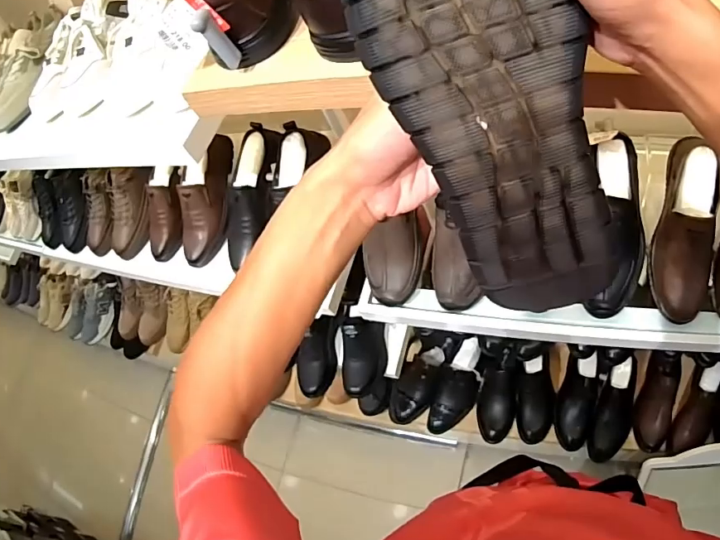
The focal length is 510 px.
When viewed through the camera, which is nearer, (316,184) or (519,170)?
(519,170)

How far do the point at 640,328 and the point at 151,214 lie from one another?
0.975 meters

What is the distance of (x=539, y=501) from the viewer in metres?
0.399

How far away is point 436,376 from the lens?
4.159 ft

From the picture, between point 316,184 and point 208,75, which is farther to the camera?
point 208,75

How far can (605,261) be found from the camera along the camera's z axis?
0.816 feet

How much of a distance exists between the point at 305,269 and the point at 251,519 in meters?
0.160

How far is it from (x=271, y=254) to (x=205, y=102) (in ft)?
0.702

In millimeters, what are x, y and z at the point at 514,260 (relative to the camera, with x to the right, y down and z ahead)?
(79, -5, 252)

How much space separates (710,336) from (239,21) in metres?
0.714

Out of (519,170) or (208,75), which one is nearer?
(519,170)

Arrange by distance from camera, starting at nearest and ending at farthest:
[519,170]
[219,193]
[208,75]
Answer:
[519,170], [208,75], [219,193]

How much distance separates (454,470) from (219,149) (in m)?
1.252

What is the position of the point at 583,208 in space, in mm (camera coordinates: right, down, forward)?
(107, -29, 226)

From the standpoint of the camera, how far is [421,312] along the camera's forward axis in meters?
0.786

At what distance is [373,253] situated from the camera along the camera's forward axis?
0.797 meters

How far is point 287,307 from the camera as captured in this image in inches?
12.61

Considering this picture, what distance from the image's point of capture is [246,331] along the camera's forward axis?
0.323 metres

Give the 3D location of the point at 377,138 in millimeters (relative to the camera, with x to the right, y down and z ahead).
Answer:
(9, -69, 264)

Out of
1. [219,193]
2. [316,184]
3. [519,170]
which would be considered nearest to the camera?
[519,170]

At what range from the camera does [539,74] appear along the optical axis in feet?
0.625

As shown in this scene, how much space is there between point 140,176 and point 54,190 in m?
0.332

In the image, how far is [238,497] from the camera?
0.288m
